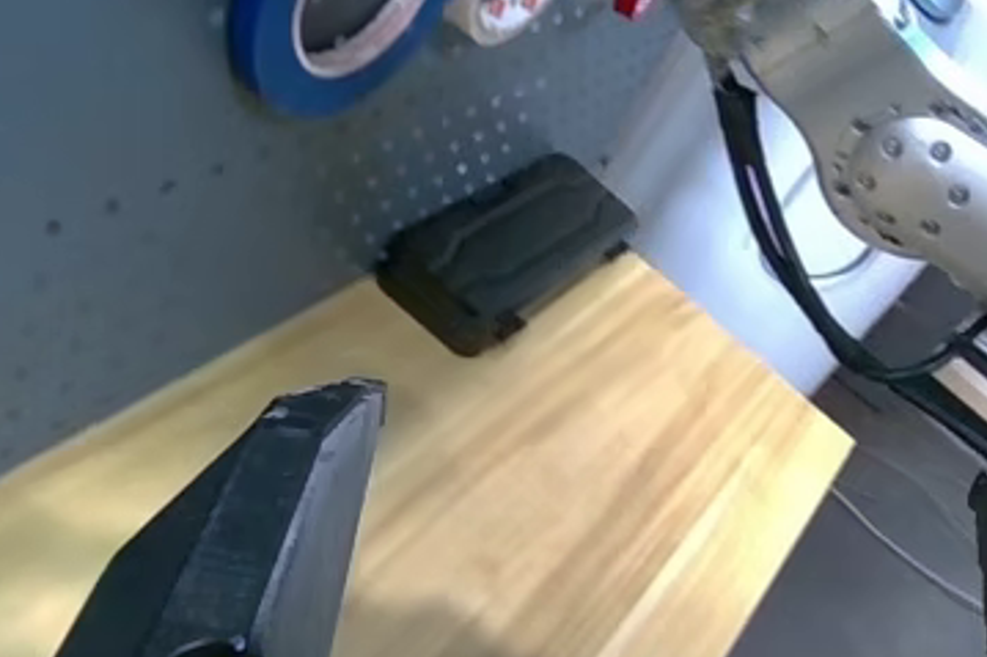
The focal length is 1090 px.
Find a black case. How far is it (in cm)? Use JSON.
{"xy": [498, 254], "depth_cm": 64.2}
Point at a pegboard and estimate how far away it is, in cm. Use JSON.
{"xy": [133, 221], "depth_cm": 37.3}
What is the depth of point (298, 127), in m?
0.427
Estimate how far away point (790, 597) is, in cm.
144.3
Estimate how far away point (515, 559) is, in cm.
52.5
